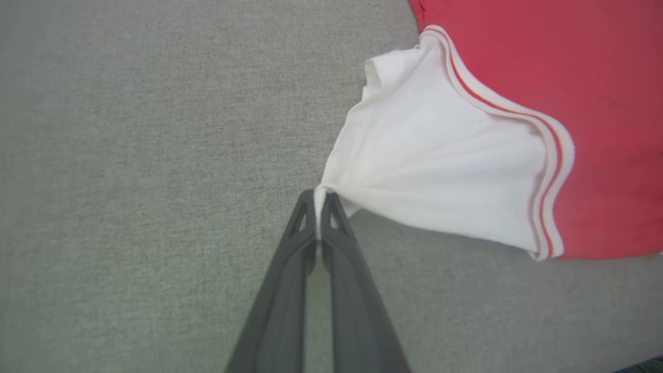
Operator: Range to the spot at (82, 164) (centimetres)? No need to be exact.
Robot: 14
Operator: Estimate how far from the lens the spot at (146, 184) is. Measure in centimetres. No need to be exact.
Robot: 14
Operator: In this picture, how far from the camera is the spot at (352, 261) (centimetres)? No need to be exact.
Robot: 7
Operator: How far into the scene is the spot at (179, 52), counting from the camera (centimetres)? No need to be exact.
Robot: 17
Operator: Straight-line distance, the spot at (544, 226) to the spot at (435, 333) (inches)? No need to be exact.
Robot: 3
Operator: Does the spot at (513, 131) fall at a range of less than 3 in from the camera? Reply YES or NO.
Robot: NO
